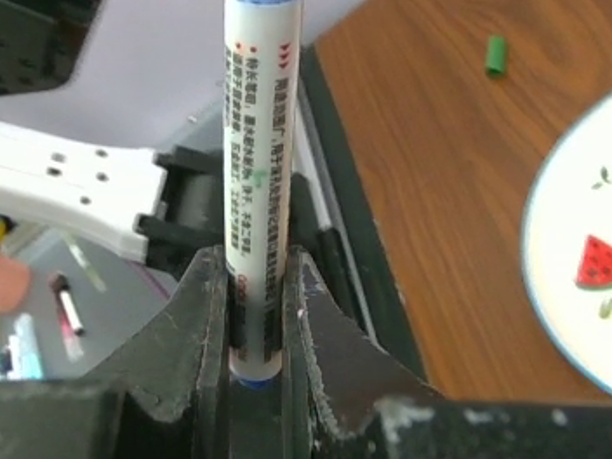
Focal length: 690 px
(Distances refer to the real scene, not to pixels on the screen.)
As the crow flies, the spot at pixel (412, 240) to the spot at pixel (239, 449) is 19.6cm.
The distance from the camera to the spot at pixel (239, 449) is 50.4cm.
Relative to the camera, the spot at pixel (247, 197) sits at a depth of 11.3cm.
